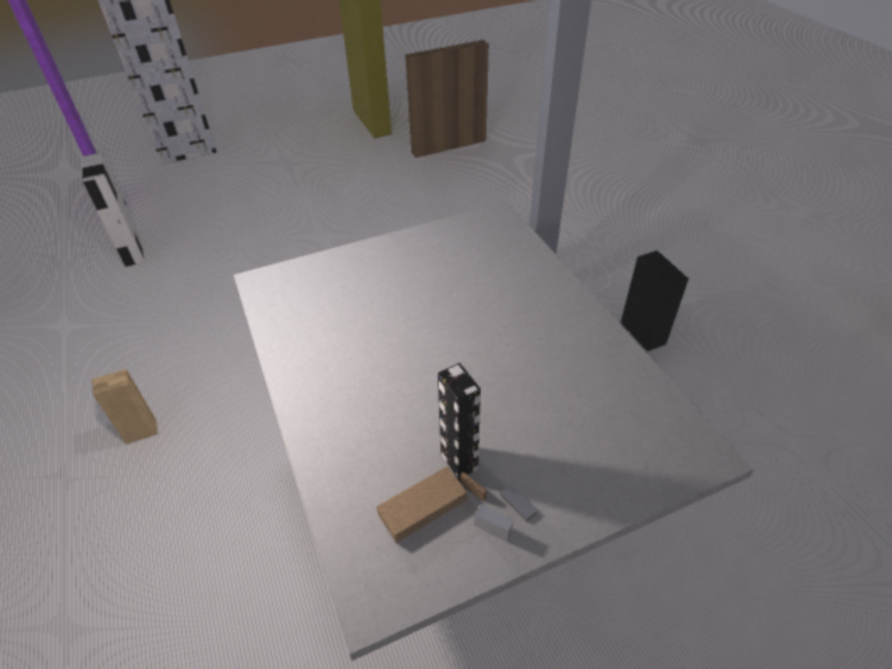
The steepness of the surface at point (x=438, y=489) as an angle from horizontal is 0°.
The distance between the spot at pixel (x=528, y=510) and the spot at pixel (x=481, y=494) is 9.2 centimeters.
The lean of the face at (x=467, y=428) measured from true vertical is 0°.
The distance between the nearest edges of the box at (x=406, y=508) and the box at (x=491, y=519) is 3.9 centimeters.
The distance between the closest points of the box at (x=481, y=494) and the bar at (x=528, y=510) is 2.7 centimeters.
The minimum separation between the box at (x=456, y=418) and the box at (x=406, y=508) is 1.1 centimeters.
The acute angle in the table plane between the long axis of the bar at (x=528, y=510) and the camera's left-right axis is 51°.
